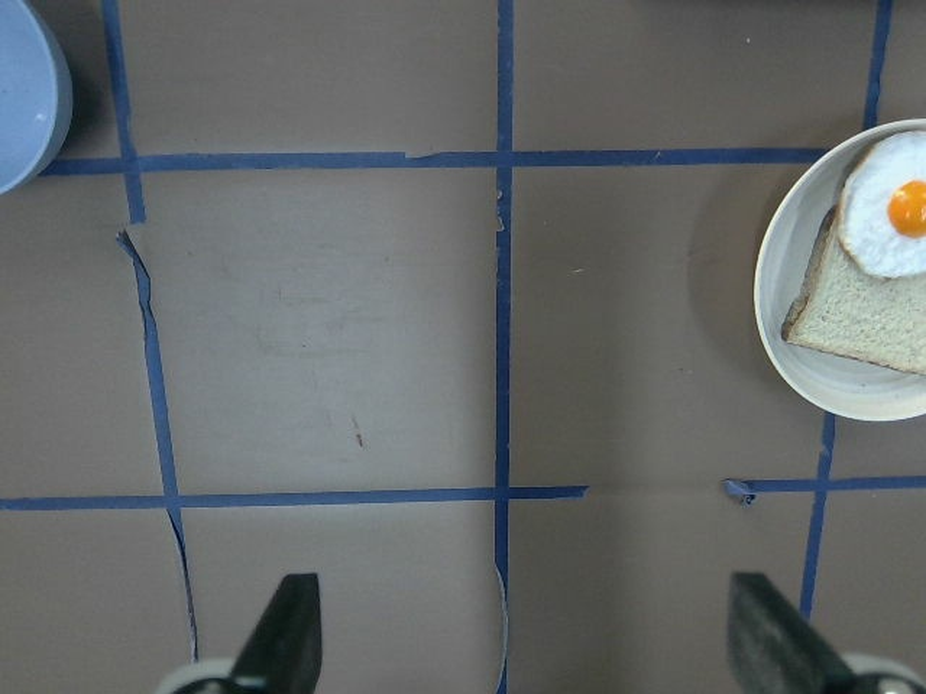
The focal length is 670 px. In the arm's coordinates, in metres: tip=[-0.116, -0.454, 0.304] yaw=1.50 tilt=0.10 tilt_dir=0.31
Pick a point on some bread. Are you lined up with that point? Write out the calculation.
Bread: at (854, 314)
Where the gripper would land: (470, 341)
Offset right in the picture ≈ 0.257 m
Offset up in the picture ≈ 0.013 m
Picture right, in the arm's axes = (cos(yaw), sin(yaw)) = (cos(1.50), sin(1.50)) = (0.071, 0.997)
Picture up, in the arm's axes = (-sin(yaw), cos(yaw)) = (-0.997, 0.071)
Move = offset right × picture right + offset up × picture up = 0.257 × (0.071, 0.997) + 0.013 × (-0.997, 0.071) = (0.005, 0.257) m
Target = tip + move = (-0.116, -0.454) + (0.005, 0.257) = (-0.111, -0.197) m
Distance to move = √(0.005² + 0.257²) = 0.257 m
Lined up (within 0.02 m)? 0.257 ≥ 0.02, so no
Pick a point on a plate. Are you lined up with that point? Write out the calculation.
Plate: at (854, 389)
Where the gripper would land: (470, 341)
Offset right in the picture ≈ 0.269 m
Offset up in the picture ≈ -0.042 m
Picture right, in the arm's axes = (cos(yaw), sin(yaw)) = (cos(1.50), sin(1.50)) = (0.071, 0.997)
Picture up, in the arm's axes = (-sin(yaw), cos(yaw)) = (-0.997, 0.071)
Move = offset right × picture right + offset up × picture up = 0.269 × (0.071, 0.997) + (-0.042) × (-0.997, 0.071) = (0.061, 0.265) m
Target = tip + move = (-0.116, -0.454) + (0.061, 0.265) = (-0.055, -0.189) m
Distance to move = √(0.061² + 0.265²) = 0.272 m
Lined up (within 0.02 m)? 0.272 ≥ 0.02, so no
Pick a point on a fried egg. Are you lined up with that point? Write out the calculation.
Fried egg: at (883, 203)
Where the gripper would land: (470, 341)
Offset right in the picture ≈ 0.263 m
Offset up in the picture ≈ 0.087 m
Picture right, in the arm's axes = (cos(yaw), sin(yaw)) = (cos(1.50), sin(1.50)) = (0.071, 0.997)
Picture up, in the arm's axes = (-sin(yaw), cos(yaw)) = (-0.997, 0.071)
Move = offset right × picture right + offset up × picture up = 0.263 × (0.071, 0.997) + 0.087 × (-0.997, 0.071) = (-0.068, 0.268) m
Target = tip + move = (-0.116, -0.454) + (-0.068, 0.268) = (-0.184, -0.186) m
Distance to move = √((-0.068)² + 0.268²) = 0.276 m
Lined up (within 0.02 m)? 0.276 ≥ 0.02, so no
